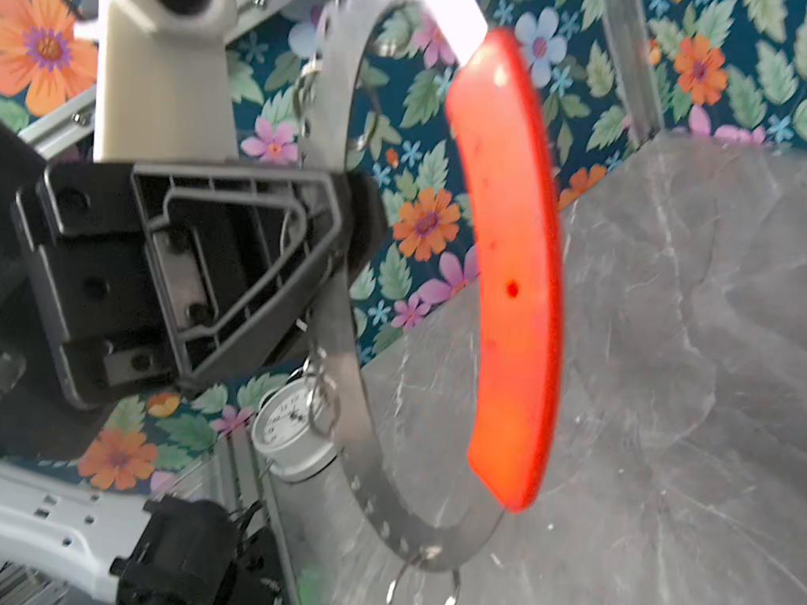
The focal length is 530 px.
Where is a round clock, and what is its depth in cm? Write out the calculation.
Pixel: (296, 448)
Opposite edges: (276, 391), (306, 479)
Apparent size = √((306 − 276)² + (479 − 391)²) = 93 px
True size ≈ 11.5 cm
Depth = focal length × true size / apparent size = 530 × 11.5 / 93 = 65.5 cm
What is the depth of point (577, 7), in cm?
74.2
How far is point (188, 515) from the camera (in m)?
0.424
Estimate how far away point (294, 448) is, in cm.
60.2
